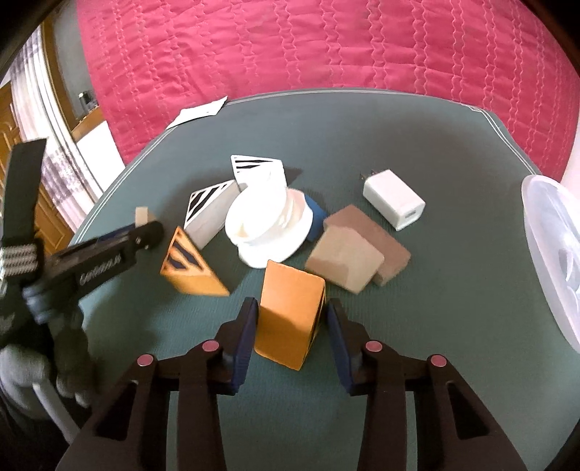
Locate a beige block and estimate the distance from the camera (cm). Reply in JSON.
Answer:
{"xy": [344, 259], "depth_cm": 12.3}

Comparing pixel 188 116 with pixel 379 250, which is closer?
pixel 379 250

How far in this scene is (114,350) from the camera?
12.8cm

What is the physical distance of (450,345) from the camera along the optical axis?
0.099 meters

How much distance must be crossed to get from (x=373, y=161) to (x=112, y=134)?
0.939 m

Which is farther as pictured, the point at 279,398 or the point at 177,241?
the point at 177,241

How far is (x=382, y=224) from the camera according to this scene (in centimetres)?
16.1

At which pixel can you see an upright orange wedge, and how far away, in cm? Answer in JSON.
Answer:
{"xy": [288, 315], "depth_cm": 10.4}

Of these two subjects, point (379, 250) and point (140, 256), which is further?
point (140, 256)

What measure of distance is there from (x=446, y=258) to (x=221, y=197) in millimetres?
179

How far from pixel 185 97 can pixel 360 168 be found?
0.567 meters

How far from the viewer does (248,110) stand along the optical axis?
15.01 inches

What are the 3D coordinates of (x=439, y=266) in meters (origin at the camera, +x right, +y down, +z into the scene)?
(0.105, 0.015, 0.131)

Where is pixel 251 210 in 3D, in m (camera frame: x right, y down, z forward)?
(-0.025, -0.023, 0.146)

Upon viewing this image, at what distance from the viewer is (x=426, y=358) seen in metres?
0.100

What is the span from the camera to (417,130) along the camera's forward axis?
0.247m

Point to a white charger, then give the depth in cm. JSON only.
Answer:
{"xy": [393, 203], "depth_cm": 14.6}

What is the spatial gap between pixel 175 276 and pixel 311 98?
0.410 metres

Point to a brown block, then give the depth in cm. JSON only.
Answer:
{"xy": [377, 239], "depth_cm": 13.8}

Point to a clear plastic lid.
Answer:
(555, 254)

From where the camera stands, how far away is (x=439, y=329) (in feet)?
0.353

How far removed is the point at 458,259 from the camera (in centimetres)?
13.1
